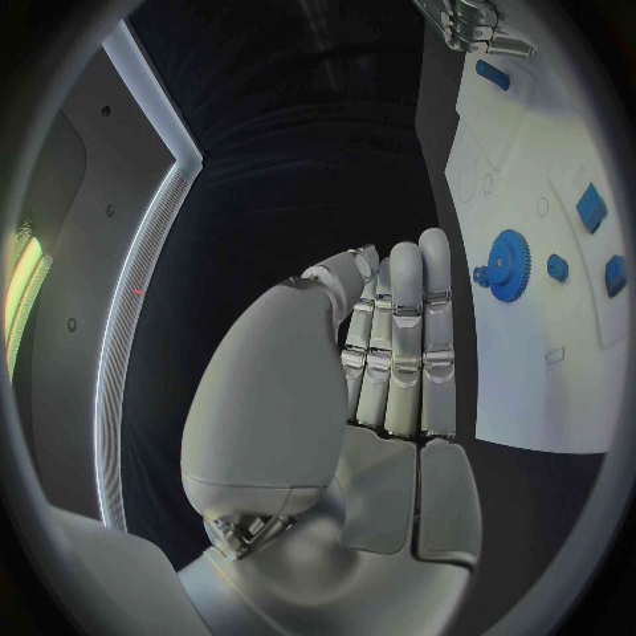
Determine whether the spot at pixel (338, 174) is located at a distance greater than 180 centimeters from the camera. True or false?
false
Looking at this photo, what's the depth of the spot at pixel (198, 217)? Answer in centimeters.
Roughly 91.2 centimeters from the viewpoint.
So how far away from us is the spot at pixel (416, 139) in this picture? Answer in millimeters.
Maybe 685 millimeters.
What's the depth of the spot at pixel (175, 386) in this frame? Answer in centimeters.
I'd say 73.6 centimeters.
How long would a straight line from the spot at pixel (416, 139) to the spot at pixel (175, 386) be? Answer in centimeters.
~161.3 centimeters
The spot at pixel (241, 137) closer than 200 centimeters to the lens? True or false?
true
